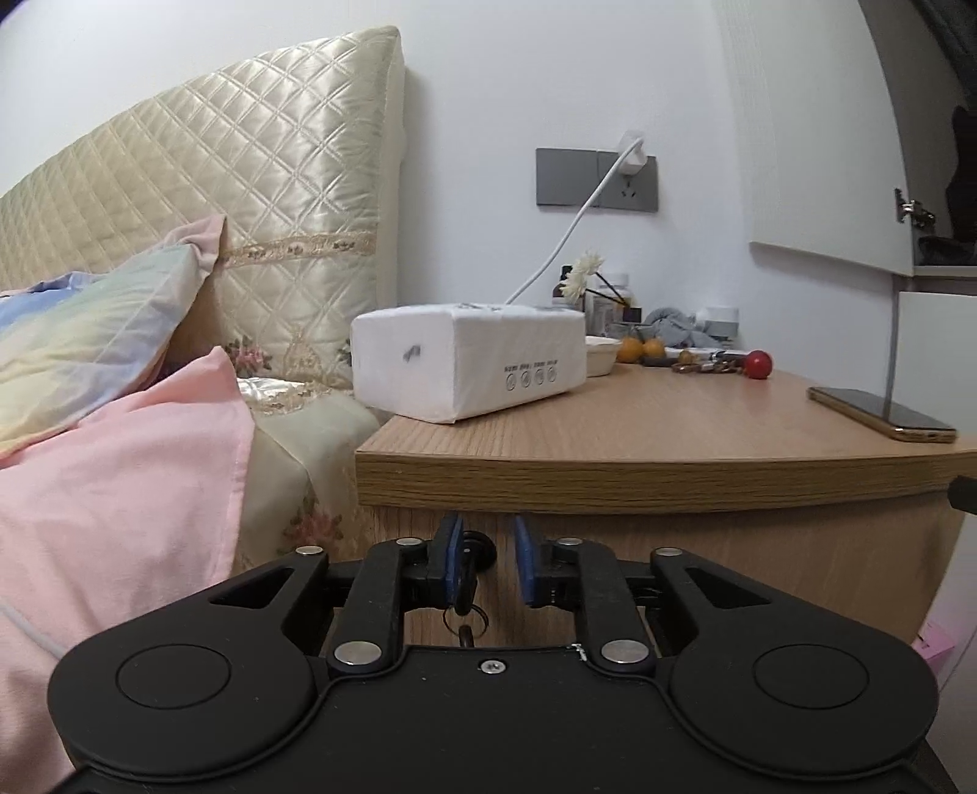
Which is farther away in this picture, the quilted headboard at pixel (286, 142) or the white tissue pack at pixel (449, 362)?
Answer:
quilted headboard
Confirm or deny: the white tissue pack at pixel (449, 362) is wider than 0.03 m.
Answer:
yes
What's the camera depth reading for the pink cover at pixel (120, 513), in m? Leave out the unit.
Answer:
0.166
